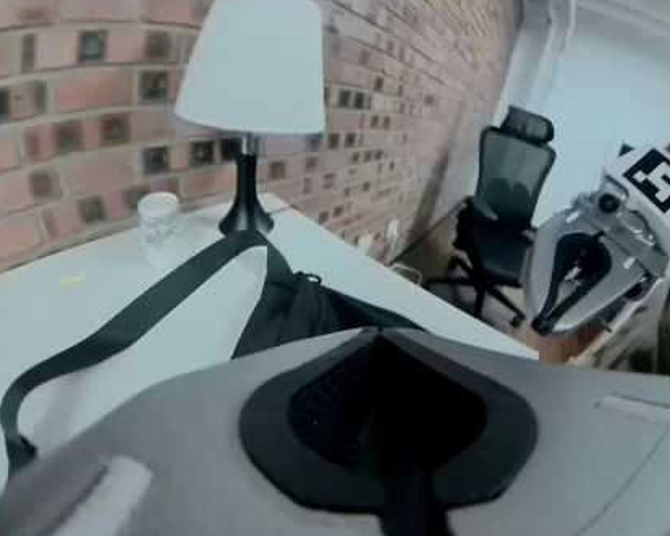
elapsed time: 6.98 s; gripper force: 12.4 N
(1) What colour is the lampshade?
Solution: The lampshade is white.
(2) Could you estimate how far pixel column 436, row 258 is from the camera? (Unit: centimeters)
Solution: roughly 173.4 centimetres
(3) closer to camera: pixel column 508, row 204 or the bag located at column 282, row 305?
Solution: the bag located at column 282, row 305
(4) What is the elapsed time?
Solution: The elapsed time is 6.98 s.
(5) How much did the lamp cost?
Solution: I can't tell the lamp's price from the photo.
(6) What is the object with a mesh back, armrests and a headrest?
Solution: It is an office chair.
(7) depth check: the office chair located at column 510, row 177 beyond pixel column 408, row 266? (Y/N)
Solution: N
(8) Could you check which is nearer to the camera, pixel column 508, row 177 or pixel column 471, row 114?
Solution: pixel column 508, row 177
